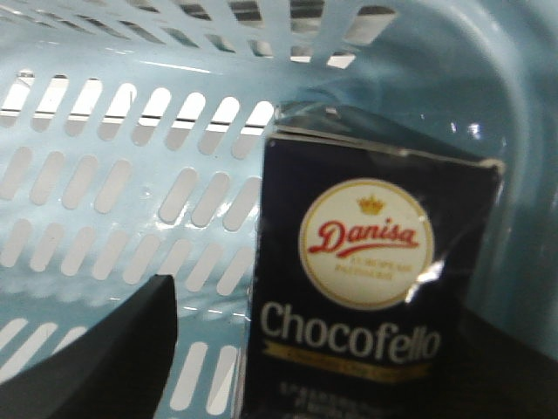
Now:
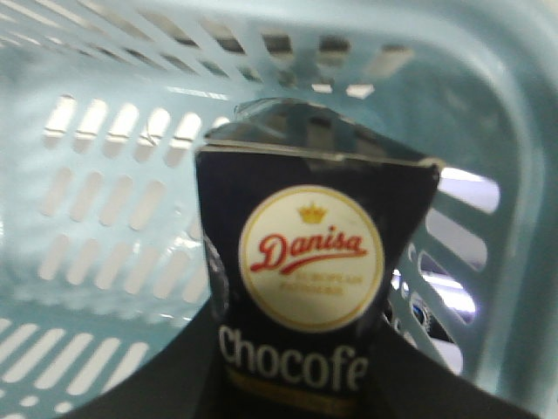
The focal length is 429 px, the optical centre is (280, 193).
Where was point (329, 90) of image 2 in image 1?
[307, 60]
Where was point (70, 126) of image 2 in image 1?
[28, 103]
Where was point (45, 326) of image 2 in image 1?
[9, 317]
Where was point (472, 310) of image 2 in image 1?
moved
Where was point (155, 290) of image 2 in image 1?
[125, 275]
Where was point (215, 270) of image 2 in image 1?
moved
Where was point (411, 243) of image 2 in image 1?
hidden
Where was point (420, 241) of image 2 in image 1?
hidden
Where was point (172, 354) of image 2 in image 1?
on the gripper
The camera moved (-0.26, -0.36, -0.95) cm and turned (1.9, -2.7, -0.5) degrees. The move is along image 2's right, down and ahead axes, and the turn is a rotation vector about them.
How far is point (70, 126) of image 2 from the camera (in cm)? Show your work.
In image 1: (28, 103)
Lens distortion: small
With the camera's turn undone = (28, 103) rotated by (-1.9, 2.7, 0.5) degrees = (57, 118)
Parallax in x = 57 − 70 = -13 px
Pixels from centre = 57 − 280 = -223 px
Depth = (focal length × move right − pixels from centre × move ahead) ÷ parallax = (429 × (-0.26) − (-223) × (-0.95)) ÷ (-13) = (-111.54 − 211.85) ÷ (-13) = -323.39 ÷ (-13) = 24.9 cm
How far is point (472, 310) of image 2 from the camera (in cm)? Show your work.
In image 1: it moved, so can't triangulate
Depth by eye ≈ 12.1 cm
